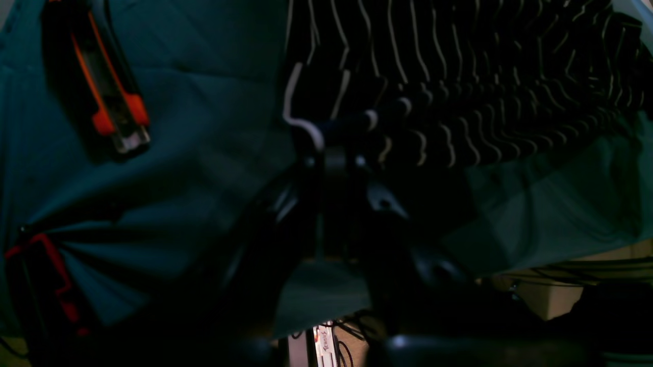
Which lies at a shorter distance from the camera: point <623, 233> or point <63, 193>?
Point <63, 193>.
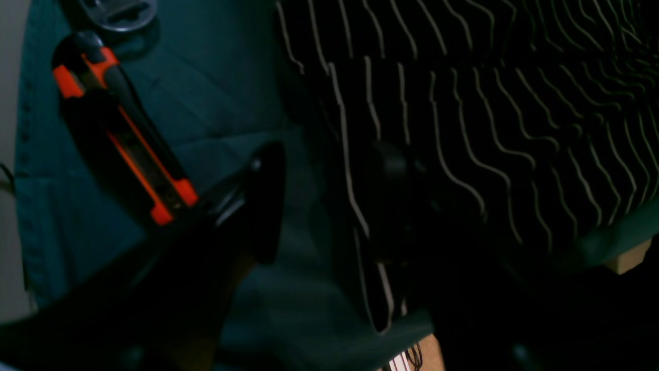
Which lies at a shorter distance from the camera: point <251, 35> or point <120, 89>?
Point <120, 89>.
